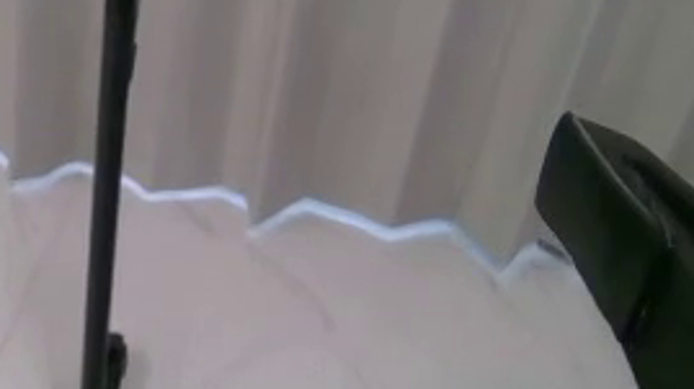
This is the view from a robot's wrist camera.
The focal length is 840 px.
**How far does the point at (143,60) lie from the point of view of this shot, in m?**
I'd say 1.31 m.

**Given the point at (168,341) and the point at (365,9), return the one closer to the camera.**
Should be the point at (168,341).

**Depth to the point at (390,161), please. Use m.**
Looks like 1.43 m.

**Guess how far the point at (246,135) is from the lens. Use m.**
1.38 m from the camera.

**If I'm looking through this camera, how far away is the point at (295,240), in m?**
That's 1.40 m.

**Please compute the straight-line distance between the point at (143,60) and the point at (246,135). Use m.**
It's about 0.21 m.

